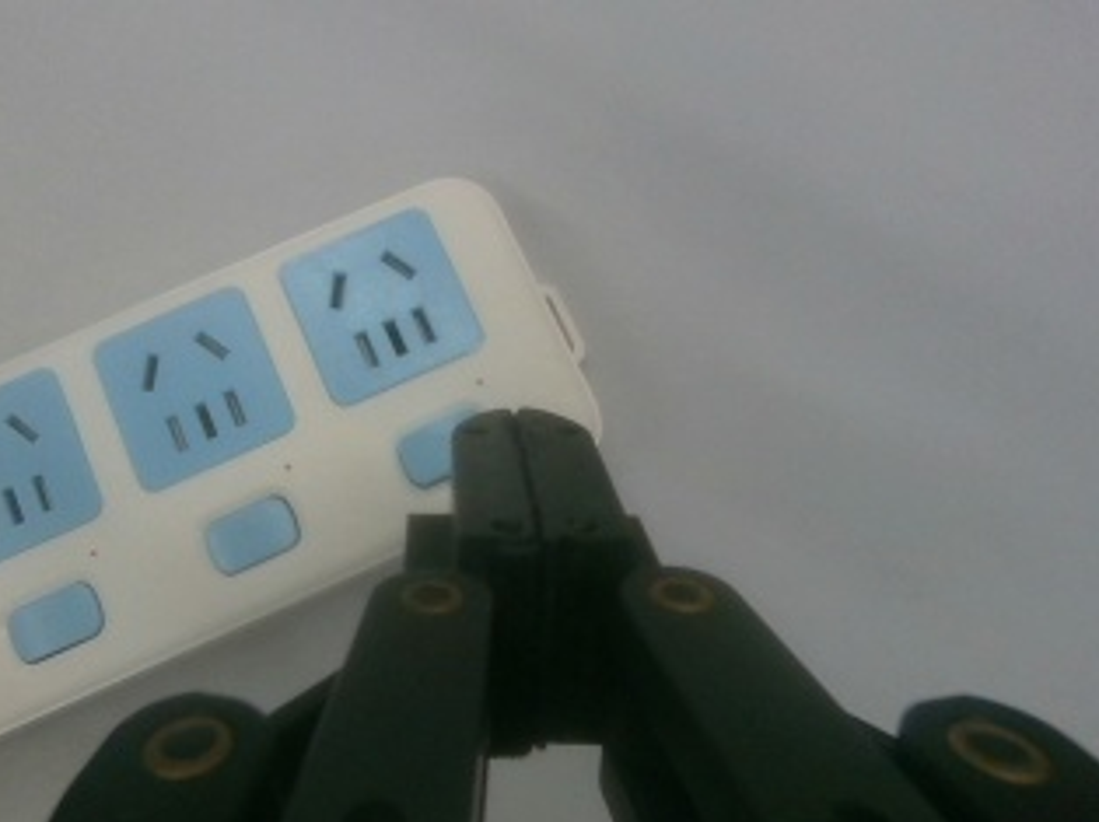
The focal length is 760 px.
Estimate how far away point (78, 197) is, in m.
0.194
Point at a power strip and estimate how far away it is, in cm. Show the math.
Location: (176, 470)
Edges: (101, 323), (236, 627)
Size in pixels = √((236 − 101)² + (627 − 323)²) = 333 px
True size ≈ 6.9 cm
Distance from the camera = focal length × true size ÷ size in pixels = 760 × 6.9 ÷ 333 = 15.7 cm
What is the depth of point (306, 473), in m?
0.153
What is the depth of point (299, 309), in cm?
15.9
